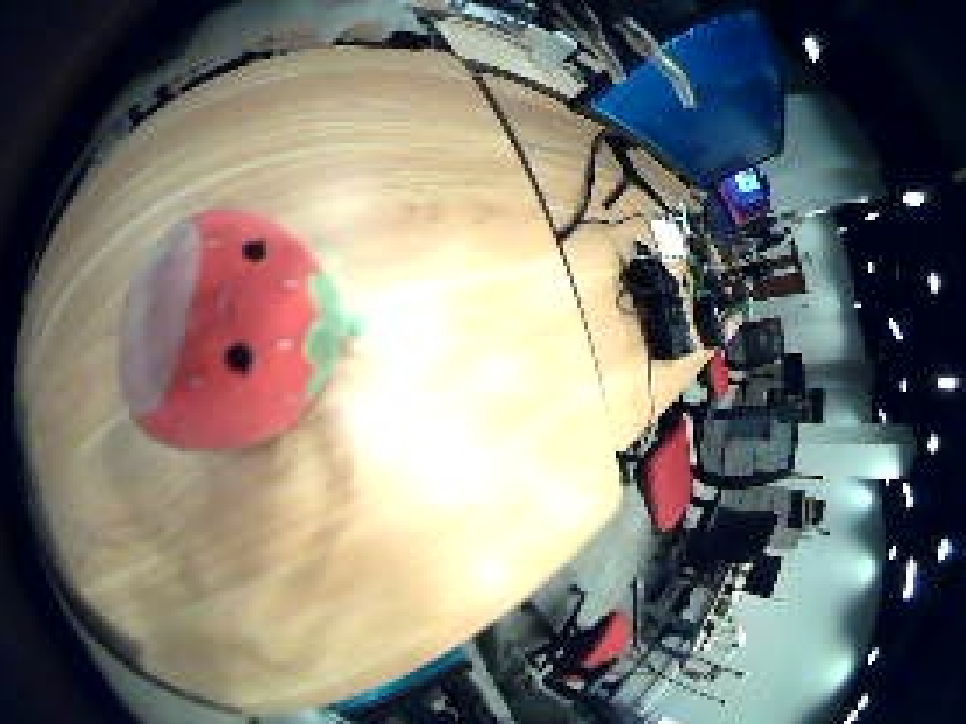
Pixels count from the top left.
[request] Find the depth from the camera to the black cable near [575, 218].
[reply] 34.8 cm
